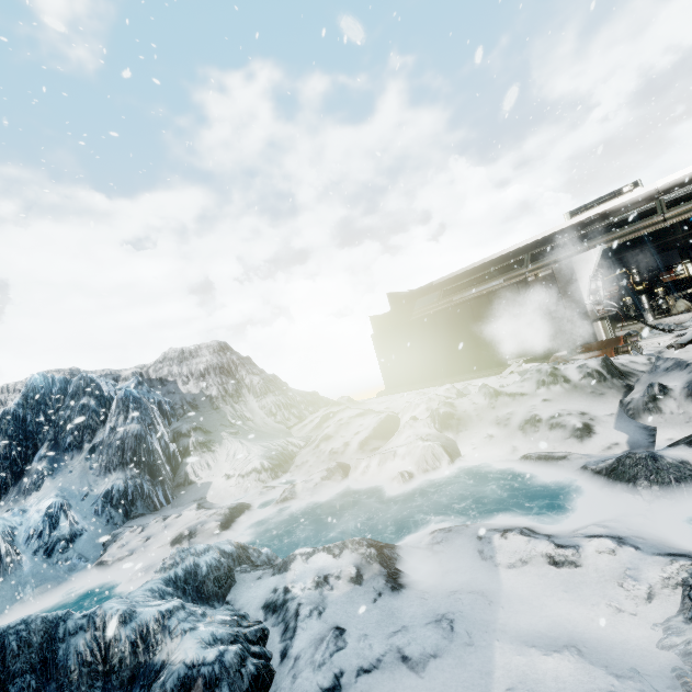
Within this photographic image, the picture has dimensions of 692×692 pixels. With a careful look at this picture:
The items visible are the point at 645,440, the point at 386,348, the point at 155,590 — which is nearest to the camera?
the point at 155,590

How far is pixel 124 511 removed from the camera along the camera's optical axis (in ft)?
28.5

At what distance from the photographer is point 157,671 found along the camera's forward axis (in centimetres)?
276

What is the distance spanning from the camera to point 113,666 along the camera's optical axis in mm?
2763

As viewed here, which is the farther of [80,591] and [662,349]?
[662,349]

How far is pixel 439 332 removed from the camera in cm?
1416

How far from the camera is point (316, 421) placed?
13720 millimetres

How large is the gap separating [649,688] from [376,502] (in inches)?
194

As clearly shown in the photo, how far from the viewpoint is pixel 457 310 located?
13.5 metres

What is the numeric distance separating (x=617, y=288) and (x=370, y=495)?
54.7 ft

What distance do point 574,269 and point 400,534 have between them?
30.3 feet

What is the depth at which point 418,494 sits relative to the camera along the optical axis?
649 cm

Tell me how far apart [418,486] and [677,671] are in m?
4.58

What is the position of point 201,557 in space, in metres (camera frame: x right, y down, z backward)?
(-1.74, 2.55, -4.20)

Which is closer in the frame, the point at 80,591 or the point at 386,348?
the point at 80,591

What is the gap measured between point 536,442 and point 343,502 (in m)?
3.84

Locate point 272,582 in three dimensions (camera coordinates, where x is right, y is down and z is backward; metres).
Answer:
(-0.84, 2.70, -3.98)

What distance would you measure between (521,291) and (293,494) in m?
9.55

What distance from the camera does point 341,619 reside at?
3.24 metres

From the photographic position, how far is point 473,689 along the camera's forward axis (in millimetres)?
2368

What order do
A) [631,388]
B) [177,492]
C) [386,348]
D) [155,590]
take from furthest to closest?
[386,348]
[177,492]
[631,388]
[155,590]

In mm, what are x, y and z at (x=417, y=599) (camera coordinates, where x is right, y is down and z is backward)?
(685, 2442, -3373)

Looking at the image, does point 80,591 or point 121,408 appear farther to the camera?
point 121,408
